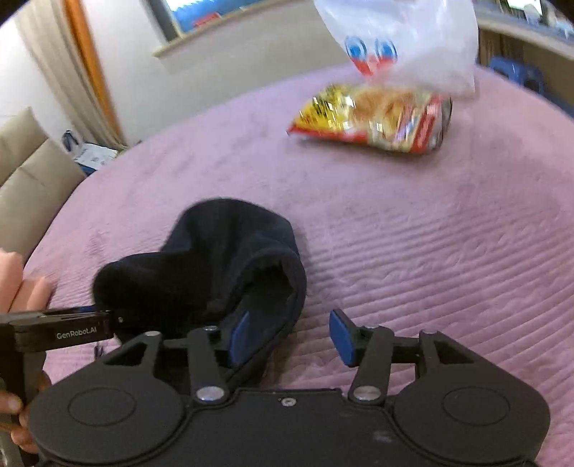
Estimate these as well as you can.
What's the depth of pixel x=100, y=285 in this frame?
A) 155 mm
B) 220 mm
B) 220 mm
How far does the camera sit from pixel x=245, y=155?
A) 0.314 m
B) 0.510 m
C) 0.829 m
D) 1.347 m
B) 0.510 m
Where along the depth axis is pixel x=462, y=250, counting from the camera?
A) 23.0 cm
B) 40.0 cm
A) 23.0 cm
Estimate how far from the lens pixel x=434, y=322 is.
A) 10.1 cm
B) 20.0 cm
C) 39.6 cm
B) 20.0 cm
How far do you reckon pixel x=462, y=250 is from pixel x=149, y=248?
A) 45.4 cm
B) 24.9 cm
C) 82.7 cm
A) 45.4 cm
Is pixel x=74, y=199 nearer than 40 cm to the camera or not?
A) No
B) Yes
A) No
